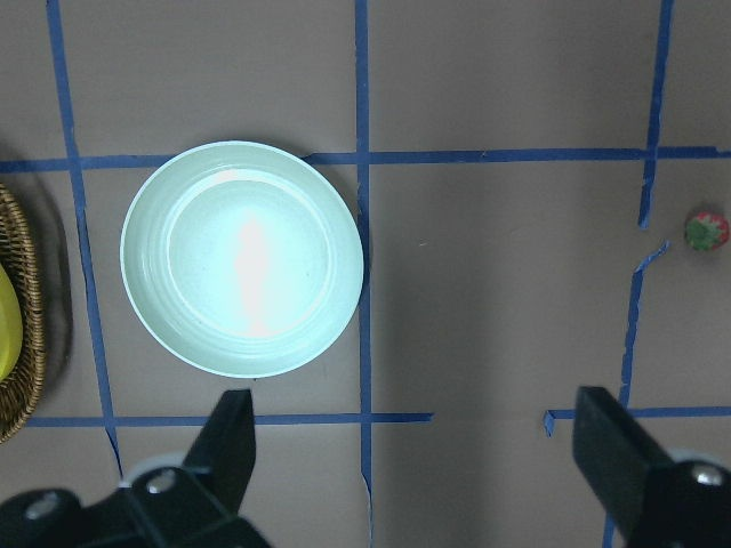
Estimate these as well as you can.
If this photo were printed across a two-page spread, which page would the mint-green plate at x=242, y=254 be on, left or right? left
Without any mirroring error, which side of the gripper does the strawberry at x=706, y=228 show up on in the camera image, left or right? right
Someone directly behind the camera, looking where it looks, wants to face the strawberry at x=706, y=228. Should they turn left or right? right
